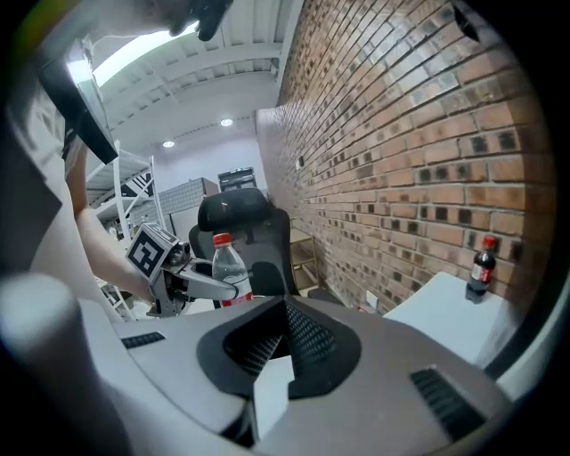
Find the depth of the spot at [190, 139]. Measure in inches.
147.2
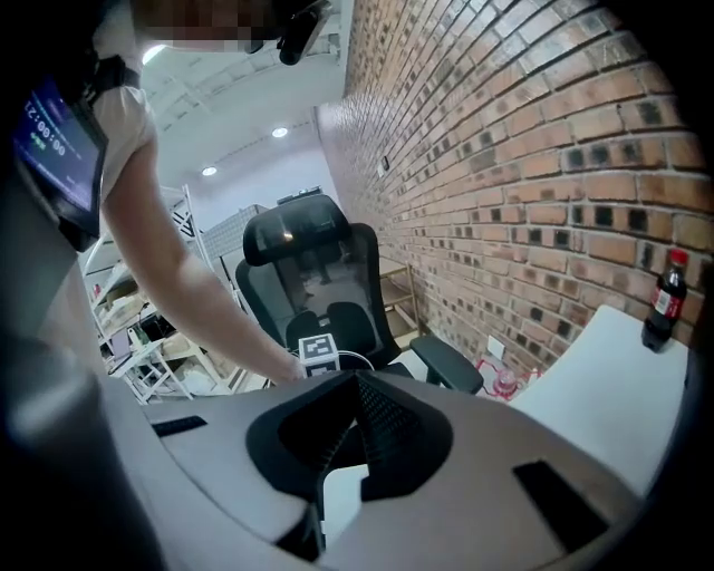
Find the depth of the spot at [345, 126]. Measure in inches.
60.6
